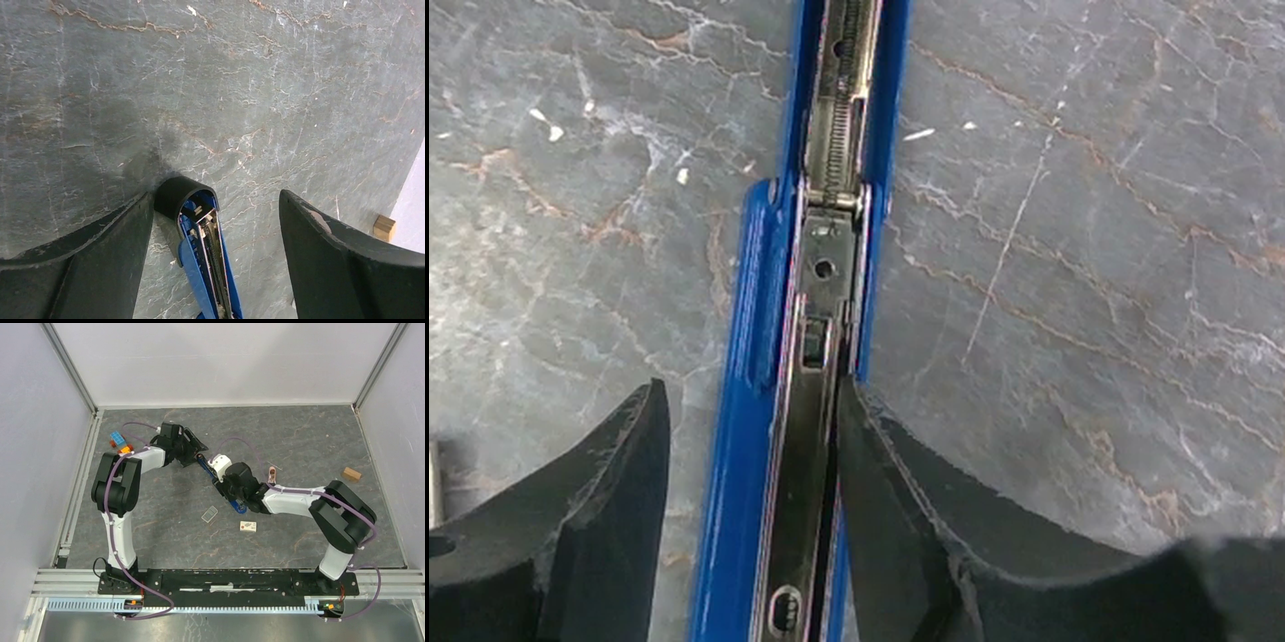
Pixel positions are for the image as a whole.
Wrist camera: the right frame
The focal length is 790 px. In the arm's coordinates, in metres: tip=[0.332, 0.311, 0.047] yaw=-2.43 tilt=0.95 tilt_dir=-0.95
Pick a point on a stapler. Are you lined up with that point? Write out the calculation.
Stapler: pixel (799, 327)
Spot straight below the gripper: (738, 392)
Gap right in the picture ≈ 0.011 m
Gap up in the picture ≈ 0.014 m
Picture right, in the arm's axes = (cos(yaw), sin(yaw)) = (cos(-2.43), sin(-2.43)) = (-0.757, -0.653)
Picture up, in the arm's axes = (-sin(yaw), cos(yaw)) = (0.653, -0.757)
Move = gap right × picture right + gap up × picture up = 0.011 × (-0.757, -0.653) + 0.014 × (0.653, -0.757) = (0.001, -0.018) m
New position = tip + move = (0.332, 0.311) + (0.001, -0.018) = (0.333, 0.293) m
Length of the move = √(0.001² + (-0.018)²) = 0.018 m
Lined up (within 0.02 m)? 0.018 < 0.02, so yes
